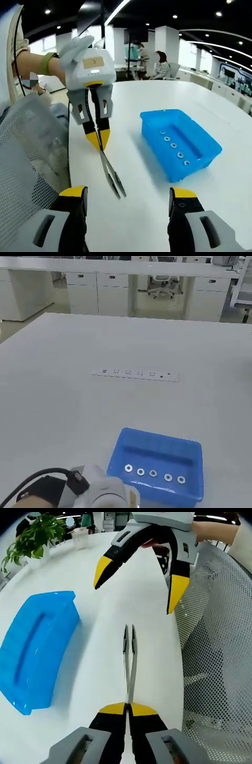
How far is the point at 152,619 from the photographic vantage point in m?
0.18

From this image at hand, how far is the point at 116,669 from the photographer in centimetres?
13.9

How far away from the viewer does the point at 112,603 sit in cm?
19.6

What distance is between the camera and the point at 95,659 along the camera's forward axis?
0.14 metres

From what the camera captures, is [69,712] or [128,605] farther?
[128,605]

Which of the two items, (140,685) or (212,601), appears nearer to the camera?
(140,685)

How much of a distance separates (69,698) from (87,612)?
14.3 cm

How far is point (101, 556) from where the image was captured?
1.085 ft

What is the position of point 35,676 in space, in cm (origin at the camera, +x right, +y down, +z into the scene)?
(-9.7, 3.7, 8.4)

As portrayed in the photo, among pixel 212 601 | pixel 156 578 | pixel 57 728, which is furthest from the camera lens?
pixel 156 578

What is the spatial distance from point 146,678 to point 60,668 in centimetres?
12.2

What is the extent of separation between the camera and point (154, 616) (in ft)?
0.60

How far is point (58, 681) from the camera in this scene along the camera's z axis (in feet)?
0.41

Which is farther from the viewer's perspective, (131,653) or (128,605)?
(128,605)

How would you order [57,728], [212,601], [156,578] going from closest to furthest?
[57,728] → [212,601] → [156,578]

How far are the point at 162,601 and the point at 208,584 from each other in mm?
115

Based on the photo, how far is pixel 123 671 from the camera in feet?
0.45

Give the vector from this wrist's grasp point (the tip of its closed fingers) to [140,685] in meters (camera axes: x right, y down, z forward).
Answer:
(0.011, -0.010, 0.020)

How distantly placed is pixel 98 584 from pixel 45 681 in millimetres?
145

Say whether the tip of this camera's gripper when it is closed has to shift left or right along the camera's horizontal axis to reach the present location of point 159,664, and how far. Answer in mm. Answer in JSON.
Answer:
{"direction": "right", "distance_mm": 40}

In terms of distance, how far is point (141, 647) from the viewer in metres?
0.15

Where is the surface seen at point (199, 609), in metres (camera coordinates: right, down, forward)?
(0.148, -0.062, 0.183)

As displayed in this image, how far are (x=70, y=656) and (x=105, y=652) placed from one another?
53 millimetres

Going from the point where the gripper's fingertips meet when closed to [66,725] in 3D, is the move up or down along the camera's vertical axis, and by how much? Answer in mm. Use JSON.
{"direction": "down", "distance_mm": 45}

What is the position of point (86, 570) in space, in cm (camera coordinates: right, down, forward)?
(-11.5, -20.2, 26.9)

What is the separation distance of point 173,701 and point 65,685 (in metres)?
0.15

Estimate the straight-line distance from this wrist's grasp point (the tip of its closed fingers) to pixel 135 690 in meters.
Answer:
0.02
